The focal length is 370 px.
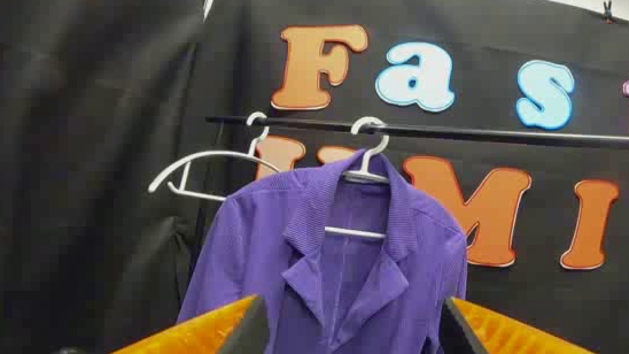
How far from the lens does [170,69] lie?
1065mm

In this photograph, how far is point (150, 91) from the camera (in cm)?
99.4

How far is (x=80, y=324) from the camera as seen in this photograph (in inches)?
29.19

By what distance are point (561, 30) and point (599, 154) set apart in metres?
0.458

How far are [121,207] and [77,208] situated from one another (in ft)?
0.569

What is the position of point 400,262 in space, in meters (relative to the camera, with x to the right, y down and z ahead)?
(0.121, 0.144, 0.513)

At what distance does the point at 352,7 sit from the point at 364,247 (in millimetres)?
882

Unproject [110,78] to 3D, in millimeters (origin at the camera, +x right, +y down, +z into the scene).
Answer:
(-533, -262, 810)

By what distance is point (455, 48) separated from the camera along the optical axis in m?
0.948

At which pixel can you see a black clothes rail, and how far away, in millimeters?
[501,136], 424 millimeters

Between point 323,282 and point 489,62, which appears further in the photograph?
point 489,62

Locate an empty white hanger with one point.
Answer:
(197, 168)

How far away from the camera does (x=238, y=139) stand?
111.6cm

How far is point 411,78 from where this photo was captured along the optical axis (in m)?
0.974

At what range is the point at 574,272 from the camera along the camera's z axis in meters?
0.792

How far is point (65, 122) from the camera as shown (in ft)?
2.253

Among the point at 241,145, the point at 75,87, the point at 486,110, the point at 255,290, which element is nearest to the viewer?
the point at 255,290

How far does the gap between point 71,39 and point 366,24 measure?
32.97 inches

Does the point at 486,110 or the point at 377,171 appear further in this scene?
the point at 486,110
